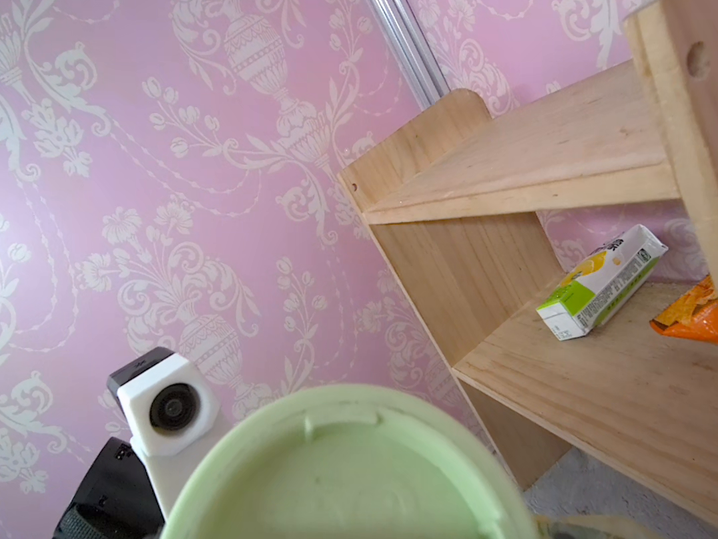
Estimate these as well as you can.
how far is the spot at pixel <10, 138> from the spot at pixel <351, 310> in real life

49.3 cm

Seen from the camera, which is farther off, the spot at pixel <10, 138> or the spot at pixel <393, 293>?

the spot at pixel <393, 293>

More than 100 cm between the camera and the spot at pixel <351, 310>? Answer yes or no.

no

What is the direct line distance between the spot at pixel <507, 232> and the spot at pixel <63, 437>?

64.4 cm

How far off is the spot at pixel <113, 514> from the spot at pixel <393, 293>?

54.1 cm

